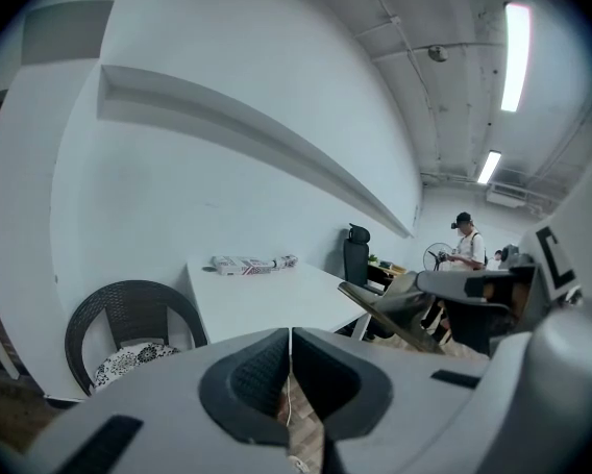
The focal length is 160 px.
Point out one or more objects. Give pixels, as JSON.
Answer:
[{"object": "person", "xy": [465, 241]}]

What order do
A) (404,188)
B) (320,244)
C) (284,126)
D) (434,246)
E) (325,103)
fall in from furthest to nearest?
(434,246) > (404,188) > (320,244) > (325,103) > (284,126)

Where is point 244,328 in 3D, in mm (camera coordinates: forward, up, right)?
(341, -228, -127)

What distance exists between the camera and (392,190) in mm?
1913

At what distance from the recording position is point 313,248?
4.101 ft

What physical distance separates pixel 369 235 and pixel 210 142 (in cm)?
154.6

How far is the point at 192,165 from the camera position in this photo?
0.598 meters

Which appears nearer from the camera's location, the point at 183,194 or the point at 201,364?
the point at 201,364

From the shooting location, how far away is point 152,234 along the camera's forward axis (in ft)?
1.734

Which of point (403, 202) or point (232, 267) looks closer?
point (232, 267)

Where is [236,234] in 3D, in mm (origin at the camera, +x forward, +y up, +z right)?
(803, 13, -319)

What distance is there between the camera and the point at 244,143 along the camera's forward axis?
2.438 ft

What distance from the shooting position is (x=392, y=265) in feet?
6.921

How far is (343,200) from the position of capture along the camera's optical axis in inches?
56.32

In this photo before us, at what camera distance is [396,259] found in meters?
3.346

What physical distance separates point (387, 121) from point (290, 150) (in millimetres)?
1615

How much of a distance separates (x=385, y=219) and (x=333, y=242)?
55.48 inches

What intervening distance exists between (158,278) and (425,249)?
5582mm
